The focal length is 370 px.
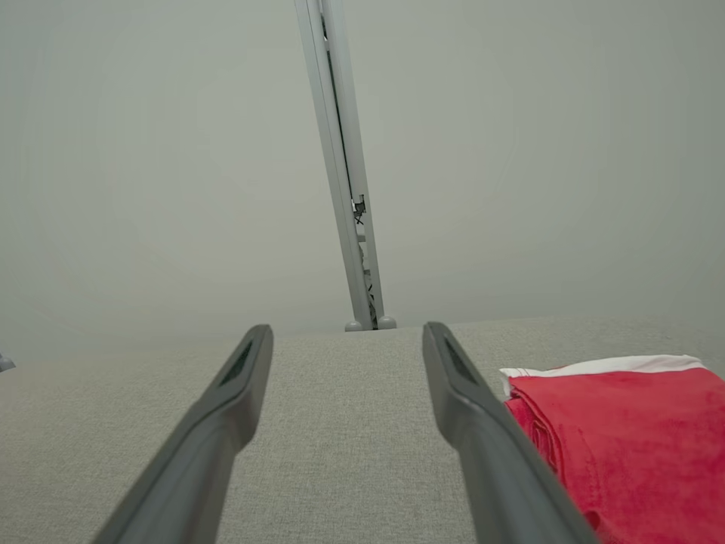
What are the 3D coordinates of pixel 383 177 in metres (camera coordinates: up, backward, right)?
(0.170, -0.695, 0.036)

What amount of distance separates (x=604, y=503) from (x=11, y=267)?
3.663ft

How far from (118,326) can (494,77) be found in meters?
0.917

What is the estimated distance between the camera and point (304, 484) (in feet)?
0.853

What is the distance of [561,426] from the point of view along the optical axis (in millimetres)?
202

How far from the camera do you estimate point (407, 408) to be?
0.326 m

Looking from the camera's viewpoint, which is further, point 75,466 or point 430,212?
point 430,212

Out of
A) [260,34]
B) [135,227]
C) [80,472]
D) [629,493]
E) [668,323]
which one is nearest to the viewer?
[629,493]

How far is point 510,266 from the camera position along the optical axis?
0.727 metres

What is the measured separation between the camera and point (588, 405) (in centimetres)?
22.2

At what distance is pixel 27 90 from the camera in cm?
66.5

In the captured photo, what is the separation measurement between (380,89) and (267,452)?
582 millimetres

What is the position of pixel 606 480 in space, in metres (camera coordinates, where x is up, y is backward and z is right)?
(-0.104, -0.181, 0.123)

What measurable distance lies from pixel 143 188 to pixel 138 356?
361mm

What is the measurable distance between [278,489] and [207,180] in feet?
2.002

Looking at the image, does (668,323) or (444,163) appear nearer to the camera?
(668,323)

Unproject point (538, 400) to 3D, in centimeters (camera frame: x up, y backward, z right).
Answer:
(-7.8, -22.4, 10.6)

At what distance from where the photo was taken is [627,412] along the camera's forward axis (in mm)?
219

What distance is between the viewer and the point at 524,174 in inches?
26.14

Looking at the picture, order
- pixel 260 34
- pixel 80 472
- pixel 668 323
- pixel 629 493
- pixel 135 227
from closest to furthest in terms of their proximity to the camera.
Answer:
1. pixel 629 493
2. pixel 80 472
3. pixel 668 323
4. pixel 260 34
5. pixel 135 227

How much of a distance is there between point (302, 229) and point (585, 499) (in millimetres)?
634

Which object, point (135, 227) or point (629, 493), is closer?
point (629, 493)

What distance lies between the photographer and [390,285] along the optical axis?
772 mm
